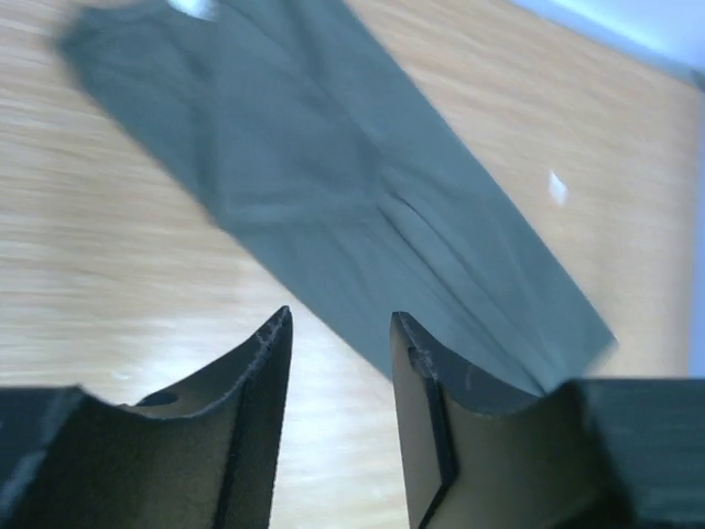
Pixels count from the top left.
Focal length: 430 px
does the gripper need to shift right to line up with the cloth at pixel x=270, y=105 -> no
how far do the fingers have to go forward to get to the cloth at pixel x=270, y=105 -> 0.237 m
